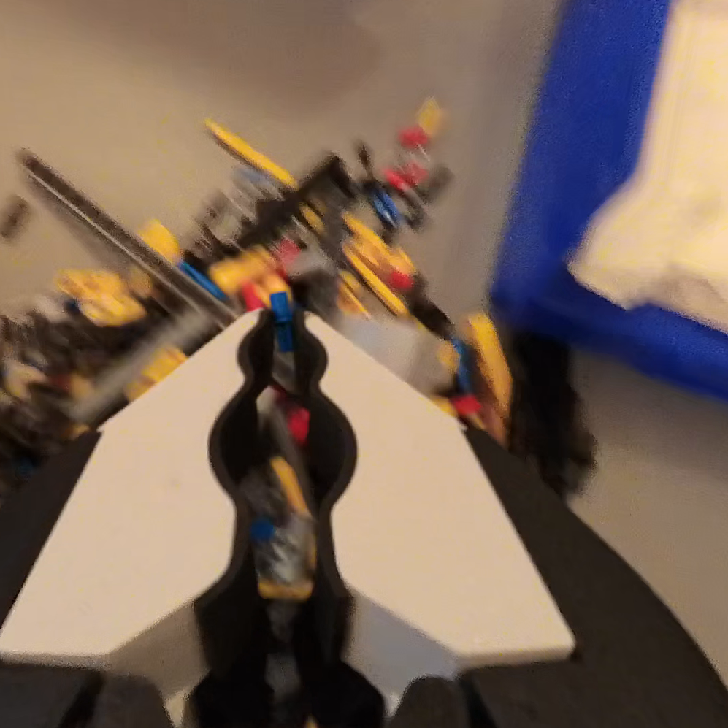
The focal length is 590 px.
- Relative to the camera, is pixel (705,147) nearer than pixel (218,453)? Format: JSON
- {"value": false}
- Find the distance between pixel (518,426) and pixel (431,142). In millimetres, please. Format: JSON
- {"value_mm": 129}
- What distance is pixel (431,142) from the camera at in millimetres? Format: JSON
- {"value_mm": 268}
